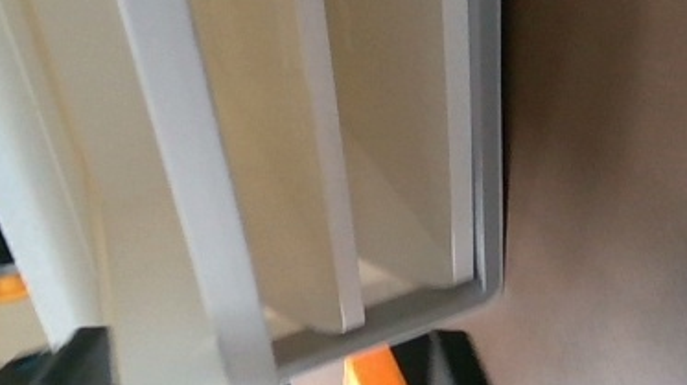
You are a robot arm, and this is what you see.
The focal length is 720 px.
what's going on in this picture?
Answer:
it's a blurry close-up of a pale, slatted or shelf-like object with a grey rim beside a plain brown surface, with some black and orange parts near the edges.
quick check: the point seen at (0, 288) left or right of the tool tip
Answer:
left
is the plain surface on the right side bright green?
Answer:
no, it's brown
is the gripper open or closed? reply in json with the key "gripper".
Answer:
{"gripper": "open"}
How far past the fingertips, in the pointing direction, is the point seen at (0, 288)?
Answer:
0.158 m
